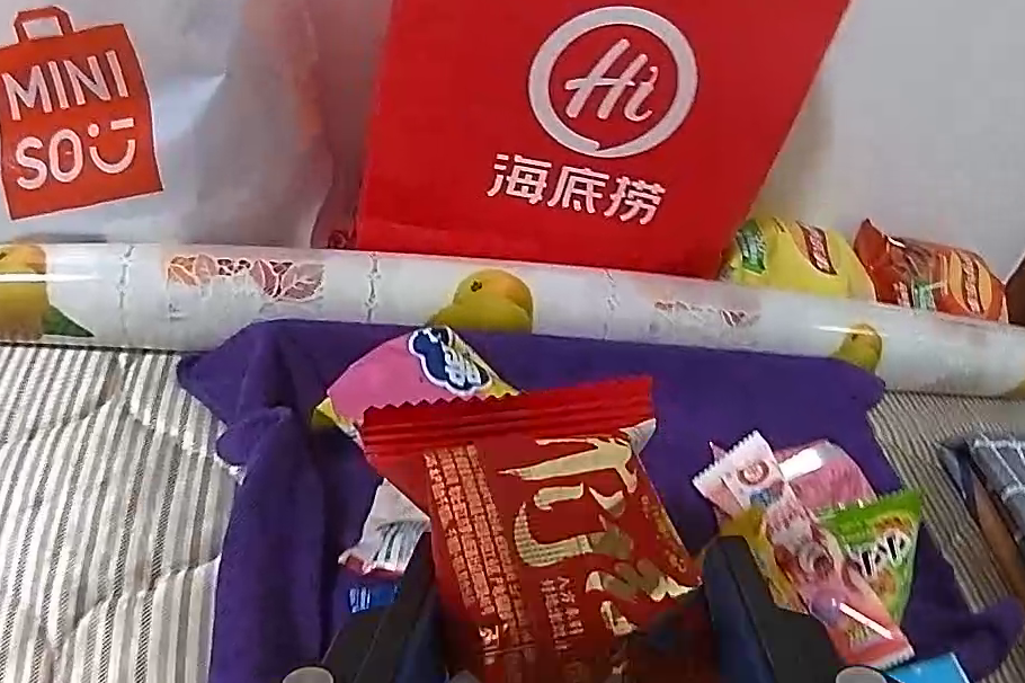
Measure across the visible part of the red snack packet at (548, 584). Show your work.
Actual size ≈ 3.9 cm
Edges: (442, 608), (688, 555)
Size in pixels = √((688 - 442)² + (608 - 555)²) = 252 px
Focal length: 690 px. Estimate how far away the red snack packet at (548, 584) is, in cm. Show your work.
Depth = focal length · actual size / size in pixels = 690 · 3.9 / 252 = 10.7 cm
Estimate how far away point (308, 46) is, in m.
0.308
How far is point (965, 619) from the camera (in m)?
0.294
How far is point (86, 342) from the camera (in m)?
0.279
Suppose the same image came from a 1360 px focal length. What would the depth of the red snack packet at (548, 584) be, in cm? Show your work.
Depth = focal length · actual size / size in pixels = 1360 · 3.9 / 252 = 21.0 cm
